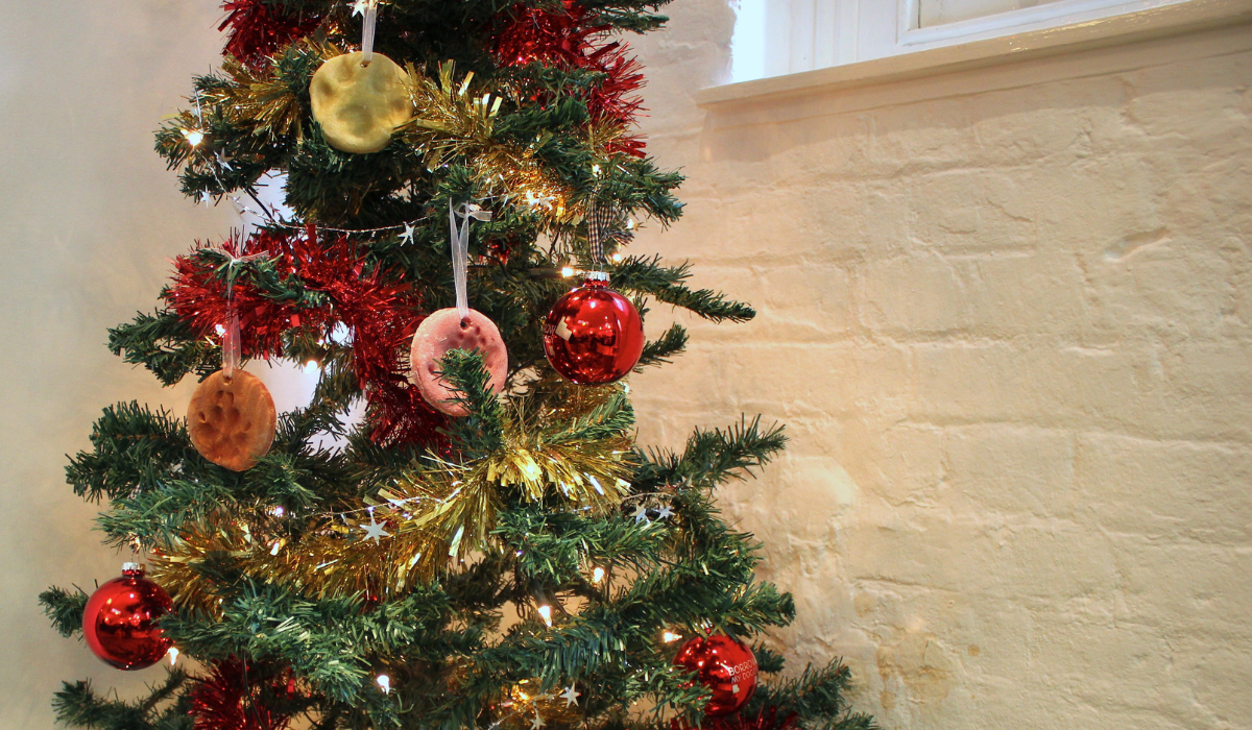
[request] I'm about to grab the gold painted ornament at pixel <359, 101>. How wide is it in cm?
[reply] Approx. 6.7 centimetres
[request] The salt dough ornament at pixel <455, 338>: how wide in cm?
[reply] Approx. 6.4 centimetres
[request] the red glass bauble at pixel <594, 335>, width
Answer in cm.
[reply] Approx. 6.7 centimetres
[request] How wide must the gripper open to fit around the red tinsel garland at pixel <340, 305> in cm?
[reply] Approx. 8.8 centimetres
